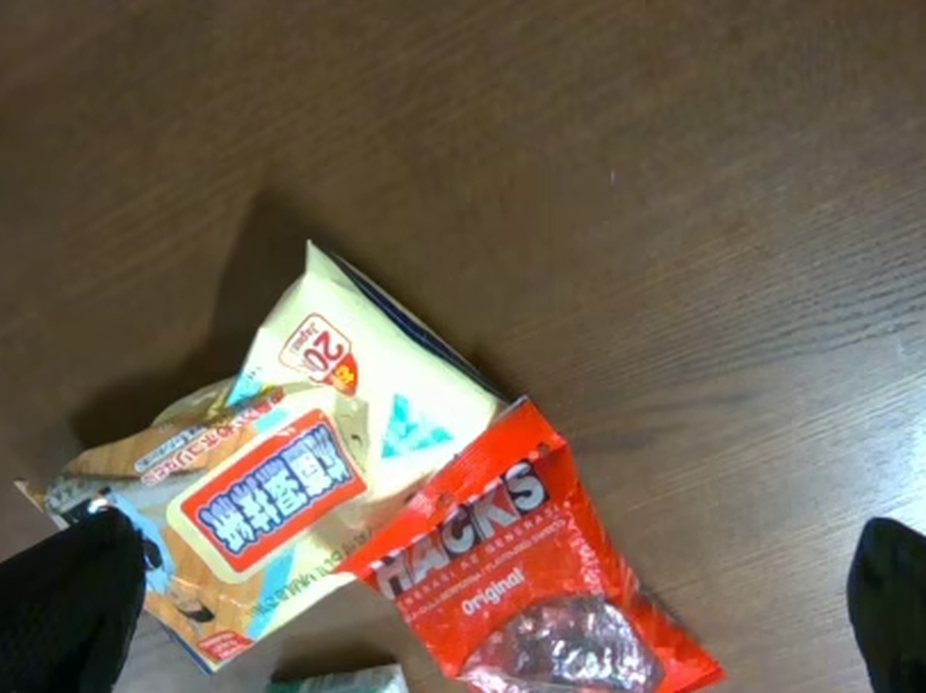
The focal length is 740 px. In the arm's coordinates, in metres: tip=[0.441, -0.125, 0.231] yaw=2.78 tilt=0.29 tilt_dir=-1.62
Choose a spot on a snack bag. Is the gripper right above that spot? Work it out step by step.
Snack bag: at (496, 566)
Where the gripper would land: (542, 278)
Gap right in the image ≈ -0.016 m
Gap up in the image ≈ -0.118 m
Image right, in the arm's axes = (cos(yaw), sin(yaw)) = (cos(2.78), sin(2.78)) = (-0.935, 0.354)
Image up, in the arm's axes = (-sin(yaw), cos(yaw)) = (-0.354, -0.935)
Move = gap right · image right + gap up · image up = -0.016 · (-0.935, 0.354) + (-0.118) · (-0.354, -0.935) = (0.057, 0.105) m
Target = tip + move = (0.441, -0.125) + (0.057, 0.105) = (0.498, -0.020) m
Length of the move = √(0.057² + 0.105²) = 0.119 m
Lined up (within 0.02 m)? 0.119 ≥ 0.02, so no
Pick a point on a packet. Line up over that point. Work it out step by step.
Packet: at (279, 463)
Where the gripper would land: (542, 278)
Gap right in the image ≈ -0.111 m
Gap up in the image ≈ -0.078 m
Image right, in the arm's axes = (cos(yaw), sin(yaw)) = (cos(2.78), sin(2.78)) = (-0.935, 0.354)
Image up, in the arm's axes = (-sin(yaw), cos(yaw)) = (-0.354, -0.935)
Move = gap right · image right + gap up · image up = -0.111 · (-0.935, 0.354) + (-0.078) · (-0.354, -0.935) = (0.131, 0.034) m
Target = tip + move = (0.441, -0.125) + (0.131, 0.034) = (0.572, -0.091) m
Length of the move = √(0.131² + 0.034²) = 0.135 m
Lined up before the move (within 0.02 m)? 0.135 ≥ 0.02, so no
